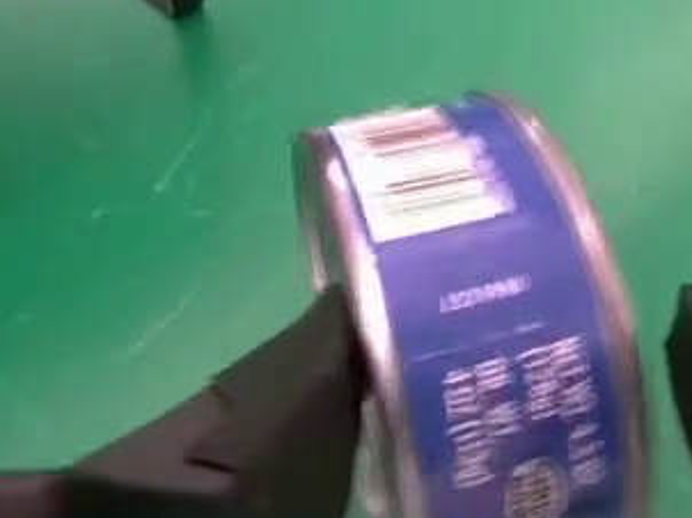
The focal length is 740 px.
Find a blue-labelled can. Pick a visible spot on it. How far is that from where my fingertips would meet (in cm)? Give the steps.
Where the fingertips would meet: at (515, 327), depth ≈ 11.0 cm
Blue-labelled can: at (452, 232), depth ≈ 9.7 cm
Ahead = object depth - fingertip depth = 9.7 - 11.0 = -1.3 cm
Right of the fingertips ≈ -0.9 cm
Down from the fingertips ≈ -1.4 cm
Total distance = √(ahead² + right² + down²) = √((-1.3)² + (-0.9)² + (-1.4)²) = 2.1 cm
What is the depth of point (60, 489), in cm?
3.6
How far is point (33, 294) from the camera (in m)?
0.17
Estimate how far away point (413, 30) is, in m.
0.23
